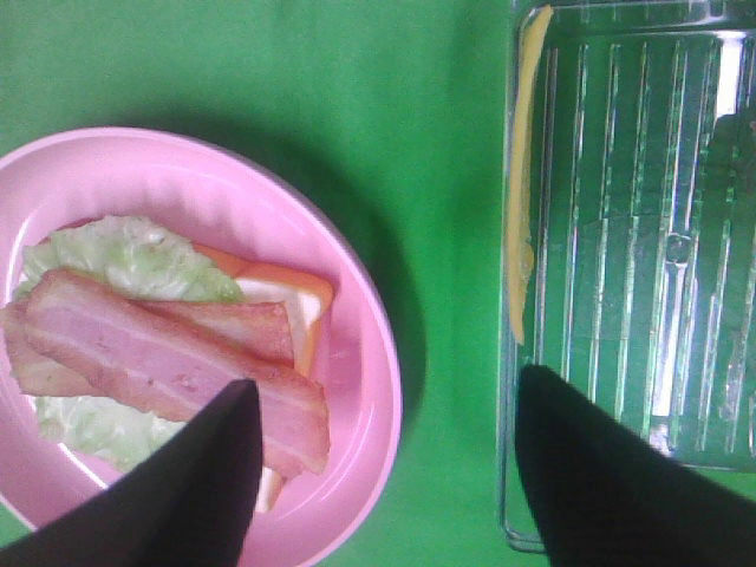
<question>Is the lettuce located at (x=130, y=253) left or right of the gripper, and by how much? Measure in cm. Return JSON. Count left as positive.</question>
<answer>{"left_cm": 10.0}</answer>
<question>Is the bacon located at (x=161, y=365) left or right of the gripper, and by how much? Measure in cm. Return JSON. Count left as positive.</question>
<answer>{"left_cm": 8.8}</answer>
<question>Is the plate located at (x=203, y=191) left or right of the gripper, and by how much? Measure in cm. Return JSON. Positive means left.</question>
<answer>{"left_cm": 7.1}</answer>
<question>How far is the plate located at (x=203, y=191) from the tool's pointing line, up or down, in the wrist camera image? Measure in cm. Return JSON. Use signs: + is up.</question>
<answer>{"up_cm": 1.1}</answer>
